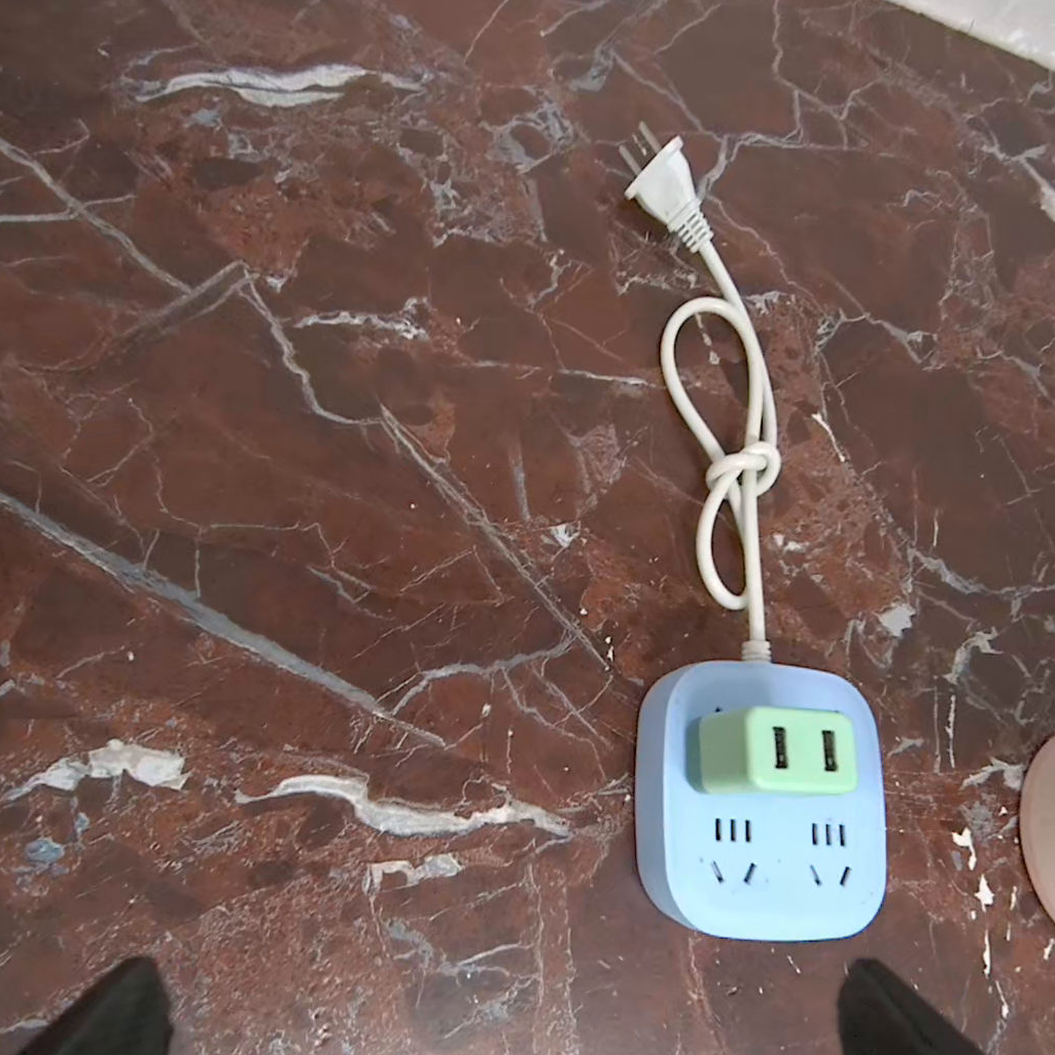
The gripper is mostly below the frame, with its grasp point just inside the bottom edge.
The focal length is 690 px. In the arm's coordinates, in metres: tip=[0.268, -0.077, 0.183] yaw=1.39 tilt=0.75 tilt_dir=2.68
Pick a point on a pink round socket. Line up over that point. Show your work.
Pink round socket: at (1052, 839)
Going straight down, the gripper lands at: (385, 876)
Error right in the picture ≈ 0.298 m
Error up in the picture ≈ 0.008 m
Picture right, in the arm's axes = (cos(yaw), sin(yaw)) = (cos(1.39), sin(1.39)) = (0.180, 0.984)
Picture up, in the arm's axes = (-sin(yaw), cos(yaw)) = (-0.984, 0.180)
Move = error right × picture right + error up × picture up = 0.298 × (0.180, 0.984) + 0.008 × (-0.984, 0.180) = (0.046, 0.295) m
Target = tip + move = (0.268, -0.077) + (0.046, 0.295) = (0.314, 0.218) m
Length of the move = √(0.046² + 0.295²) = 0.299 m
Lined up before the move (within 0.02 m)? 0.299 ≥ 0.02, so no
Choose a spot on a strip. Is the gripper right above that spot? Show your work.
Strip: at (764, 839)
Going straight down, the gripper lands at: (385, 876)
Error right in the picture ≈ 0.140 m
Error up in the picture ≈ 0.011 m
Picture right, in the arm's axes = (cos(yaw), sin(yaw)) = (cos(1.39), sin(1.39)) = (0.180, 0.984)
Picture up, in the arm's axes = (-sin(yaw), cos(yaw)) = (-0.984, 0.180)
Move = error right × picture right + error up × picture up = 0.140 × (0.180, 0.984) + 0.011 × (-0.984, 0.180) = (0.014, 0.140) m
Target = tip + move = (0.268, -0.077) + (0.014, 0.140) = (0.282, 0.063) m
Length of the move = √(0.014² + 0.140²) = 0.141 m
Lined up (within 0.02 m)? 0.141 ≥ 0.02, so no
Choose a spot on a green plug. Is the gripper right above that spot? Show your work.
Green plug: at (774, 751)
Going straight down, the gripper lands at: (385, 876)
Error right in the picture ≈ 0.117 m
Error up in the picture ≈ 0.040 m
Picture right, in the arm's axes = (cos(yaw), sin(yaw)) = (cos(1.39), sin(1.39)) = (0.180, 0.984)
Picture up, in the arm's axes = (-sin(yaw), cos(yaw)) = (-0.984, 0.180)
Move = error right × picture right + error up × picture up = 0.117 × (0.180, 0.984) + 0.040 × (-0.984, 0.180) = (-0.018, 0.122) m
Target = tip + move = (0.268, -0.077) + (-0.018, 0.122) = (0.250, 0.045) m
Length of the move = √((-0.018)² + 0.122²) = 0.123 m
Lined up (within 0.02 m)? 0.123 ≥ 0.02, so no
